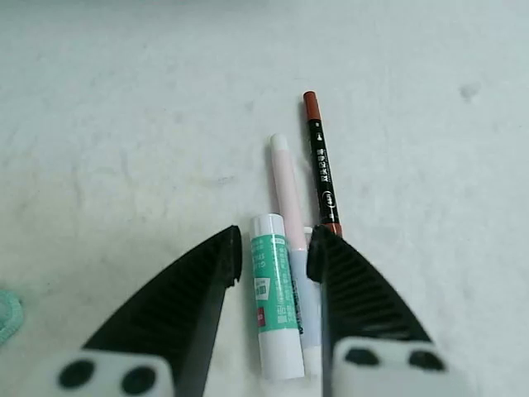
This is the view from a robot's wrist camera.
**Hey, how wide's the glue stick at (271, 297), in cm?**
The glue stick at (271, 297): about 2.2 centimeters.

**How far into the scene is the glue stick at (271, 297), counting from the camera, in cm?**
Close to 21.5 centimeters.

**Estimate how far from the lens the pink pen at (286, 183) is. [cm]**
Estimated at 26.5 centimeters.

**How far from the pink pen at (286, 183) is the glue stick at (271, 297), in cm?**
The distance is about 8.5 centimeters.

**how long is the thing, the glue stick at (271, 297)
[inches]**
I'd put the glue stick at (271, 297) at 3.8 inches.

